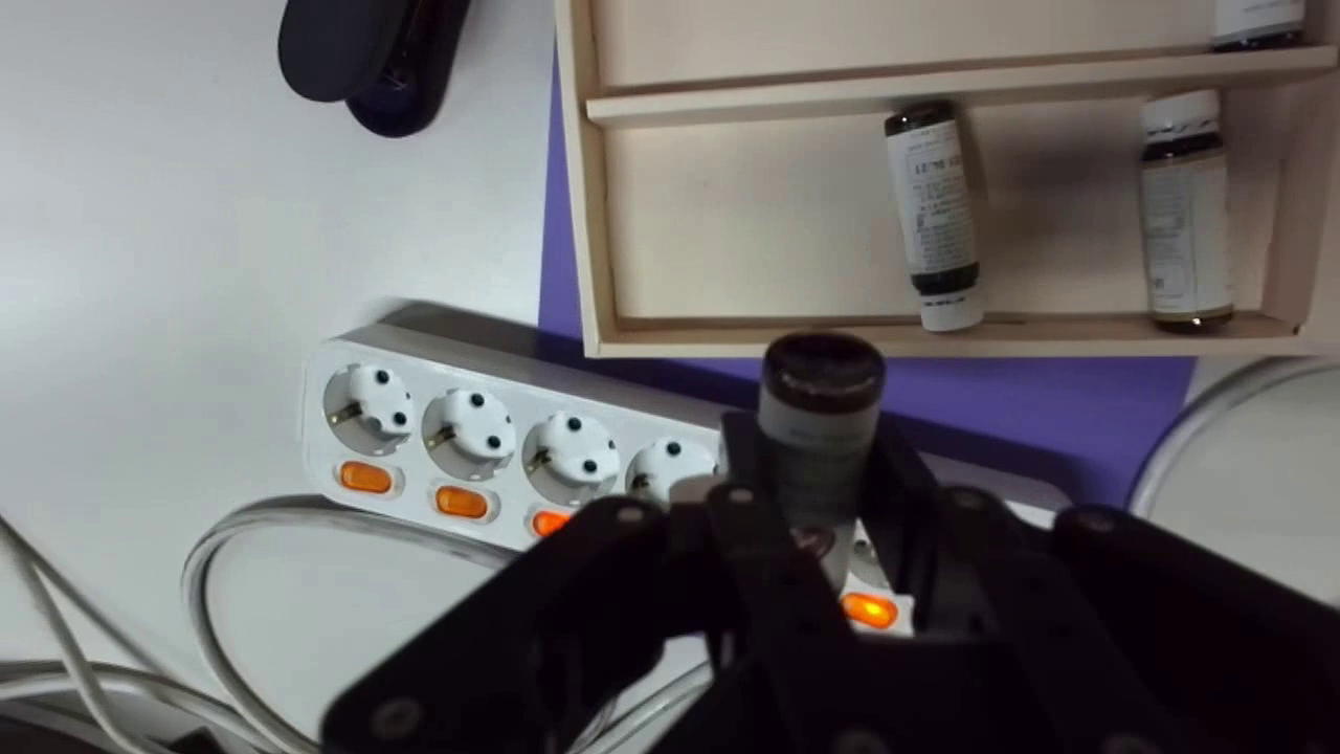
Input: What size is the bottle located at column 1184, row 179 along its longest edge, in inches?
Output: 3.2 in.
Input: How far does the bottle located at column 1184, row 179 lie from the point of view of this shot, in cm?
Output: 25.8 cm.
